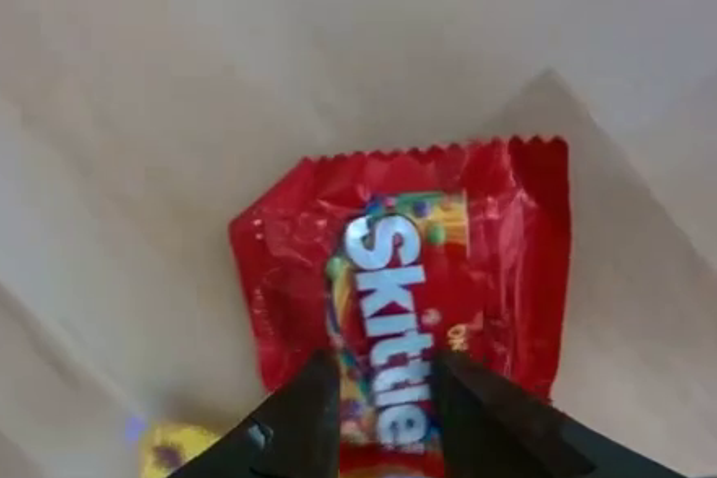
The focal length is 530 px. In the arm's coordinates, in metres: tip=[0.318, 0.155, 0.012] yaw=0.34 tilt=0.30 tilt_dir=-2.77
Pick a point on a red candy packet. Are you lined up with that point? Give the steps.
Red candy packet: at (402, 247)
Going straight down, the gripper lands at: (400, 377)
Gap right in the image ≈ -0.001 m
Gap up in the image ≈ 0.027 m
Image right, in the arm's axes = (cos(yaw), sin(yaw)) = (cos(0.34), sin(0.34)) = (0.943, 0.333)
Image up, in the arm's axes = (-sin(yaw), cos(yaw)) = (-0.333, 0.943)
Move = gap right × image right + gap up × image up = -0.001 × (0.943, 0.333) + 0.027 × (-0.333, 0.943) = (-0.010, 0.025) m
Goal = tip + move = (0.318, 0.155) + (-0.010, 0.025) = (0.308, 0.180) m
Length of the move = √((-0.010)² + 0.025²) = 0.027 m
Lined up (within 0.02 m)? 0.027 ≥ 0.02, so no
